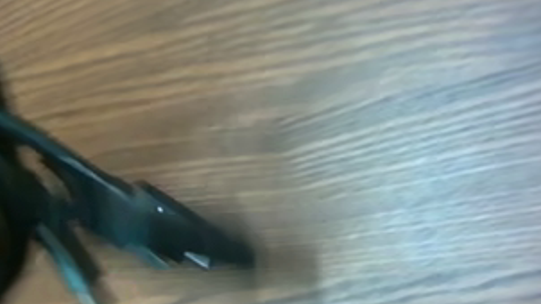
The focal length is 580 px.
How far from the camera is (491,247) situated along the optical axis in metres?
0.289

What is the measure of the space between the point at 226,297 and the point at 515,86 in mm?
174

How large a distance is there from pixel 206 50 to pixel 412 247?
157mm

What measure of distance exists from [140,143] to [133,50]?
6.1cm

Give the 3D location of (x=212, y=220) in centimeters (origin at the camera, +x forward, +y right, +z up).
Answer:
(32.7, -3.3, -3.9)

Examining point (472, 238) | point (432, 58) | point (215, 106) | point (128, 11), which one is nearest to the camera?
point (472, 238)

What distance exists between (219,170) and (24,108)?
6.03 inches

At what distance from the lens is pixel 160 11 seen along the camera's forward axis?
36.1 cm

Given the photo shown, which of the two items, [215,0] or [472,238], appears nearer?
[472,238]

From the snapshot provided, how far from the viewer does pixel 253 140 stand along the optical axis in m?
0.329

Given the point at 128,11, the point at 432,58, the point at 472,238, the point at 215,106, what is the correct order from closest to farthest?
1. the point at 472,238
2. the point at 432,58
3. the point at 215,106
4. the point at 128,11

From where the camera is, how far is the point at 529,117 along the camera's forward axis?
295 millimetres

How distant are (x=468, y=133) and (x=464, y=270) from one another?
0.213 ft

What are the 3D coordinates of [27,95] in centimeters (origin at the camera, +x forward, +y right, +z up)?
(38.0, -16.7, 4.0)

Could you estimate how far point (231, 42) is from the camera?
0.344m

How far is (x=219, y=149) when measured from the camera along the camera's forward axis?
33.4cm

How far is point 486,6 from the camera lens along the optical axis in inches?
12.20

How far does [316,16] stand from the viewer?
1.091ft

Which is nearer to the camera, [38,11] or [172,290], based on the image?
[172,290]

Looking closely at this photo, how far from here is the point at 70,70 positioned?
373mm

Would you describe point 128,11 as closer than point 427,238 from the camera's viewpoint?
No

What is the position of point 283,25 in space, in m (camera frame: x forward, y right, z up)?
(0.337, 0.005, 0.070)

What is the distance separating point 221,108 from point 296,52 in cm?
5.1
